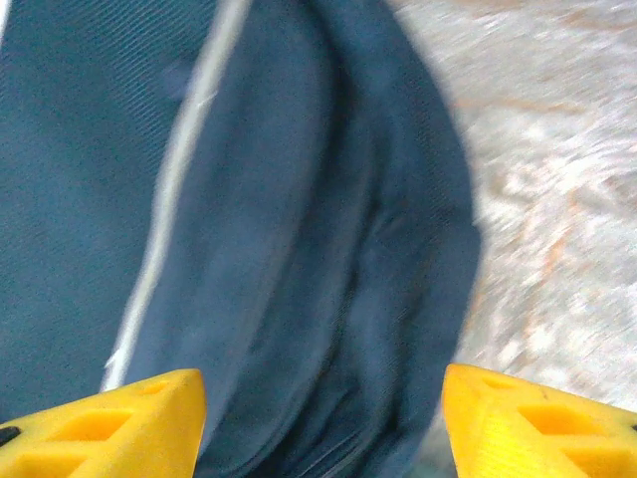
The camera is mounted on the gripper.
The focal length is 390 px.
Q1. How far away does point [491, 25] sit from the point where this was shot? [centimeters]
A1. Maybe 21 centimeters.

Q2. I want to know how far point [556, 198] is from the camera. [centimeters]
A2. About 19 centimeters from the camera.

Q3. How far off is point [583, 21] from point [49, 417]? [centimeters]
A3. Close to 26 centimeters.

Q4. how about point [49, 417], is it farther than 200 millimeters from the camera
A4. nope

